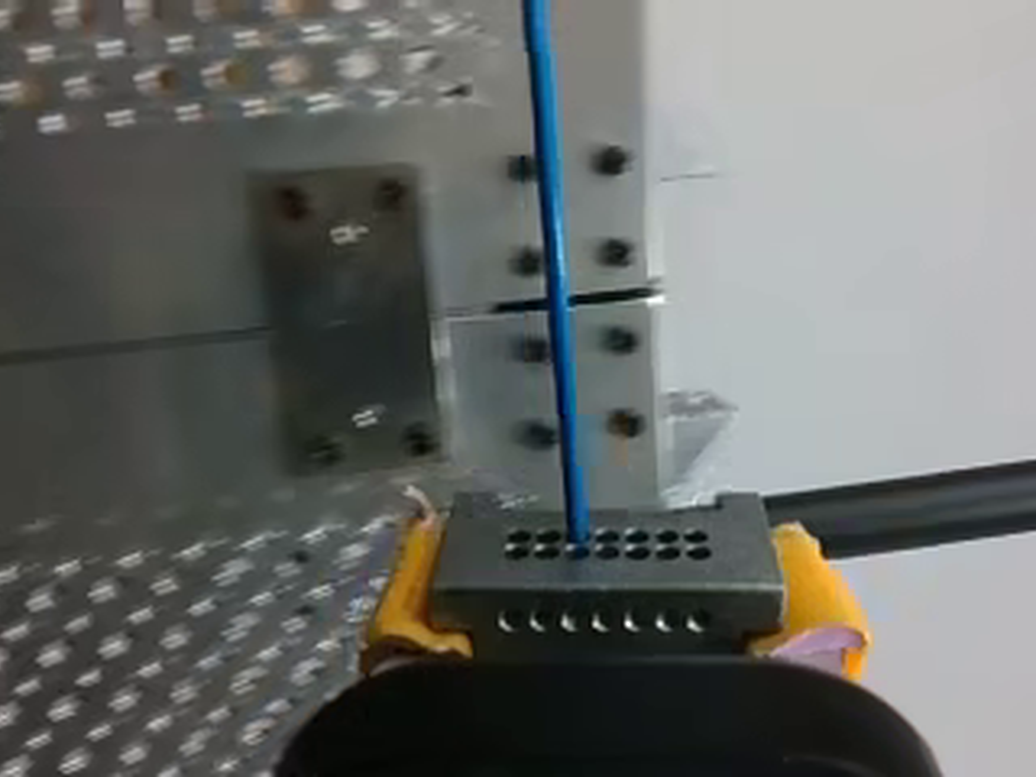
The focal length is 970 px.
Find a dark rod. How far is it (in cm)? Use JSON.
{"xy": [1002, 500], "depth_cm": 40.7}
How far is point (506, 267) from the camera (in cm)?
32.6
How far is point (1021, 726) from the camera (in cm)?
43.3
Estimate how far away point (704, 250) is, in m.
0.363
